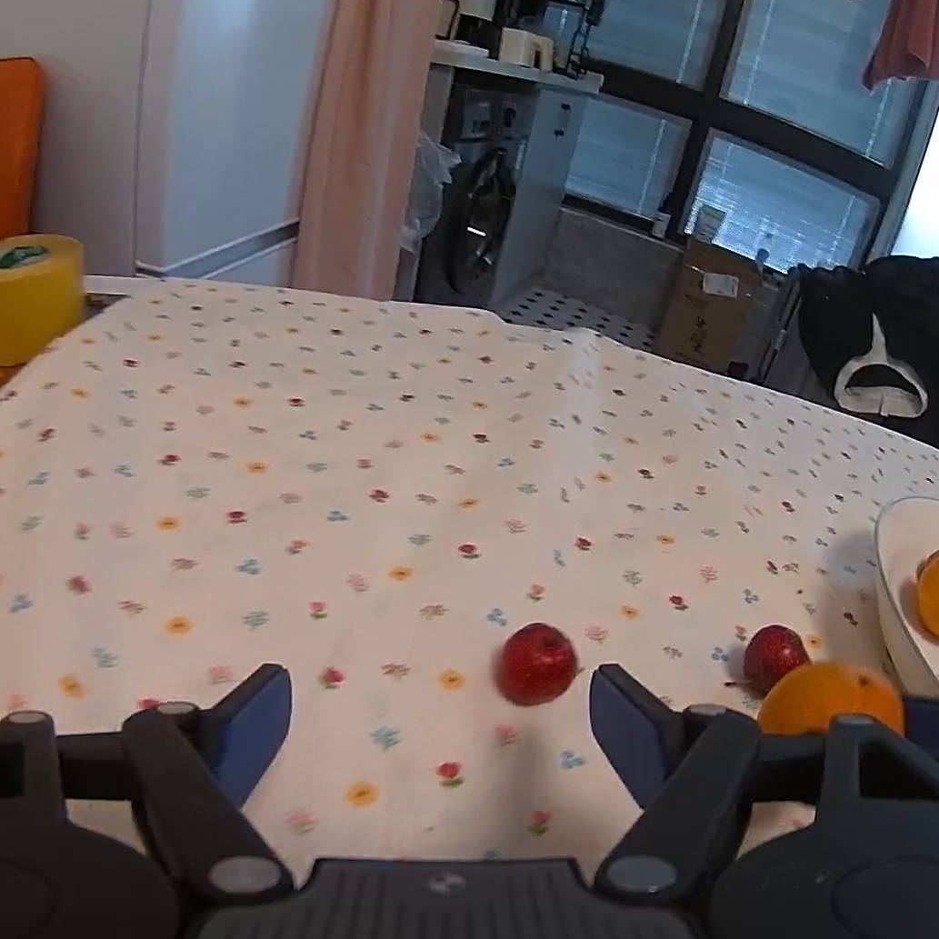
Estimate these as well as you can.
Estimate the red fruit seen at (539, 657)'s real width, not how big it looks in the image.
1.0 inches

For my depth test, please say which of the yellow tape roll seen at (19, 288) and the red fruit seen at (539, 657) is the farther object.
the yellow tape roll

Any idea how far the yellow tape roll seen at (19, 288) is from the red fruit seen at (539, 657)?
12.2 inches

